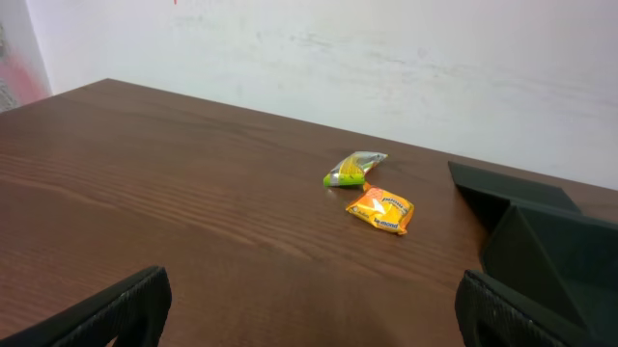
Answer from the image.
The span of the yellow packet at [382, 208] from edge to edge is 6.6 cm.
